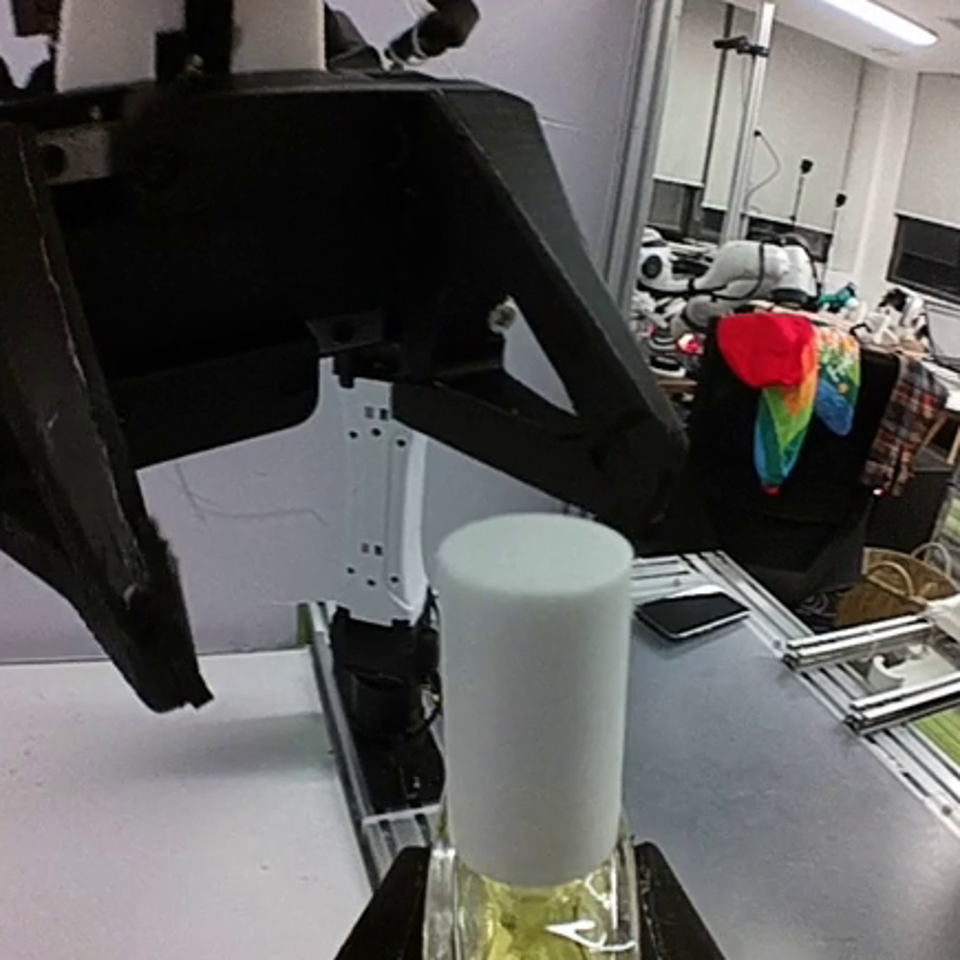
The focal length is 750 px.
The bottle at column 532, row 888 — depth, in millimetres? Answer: Somewhere near 64mm.
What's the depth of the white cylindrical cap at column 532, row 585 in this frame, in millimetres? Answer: About 56mm.
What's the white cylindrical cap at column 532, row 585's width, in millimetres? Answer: Around 15mm across.
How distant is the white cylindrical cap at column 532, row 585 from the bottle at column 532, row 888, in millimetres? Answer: My estimate is 32mm.
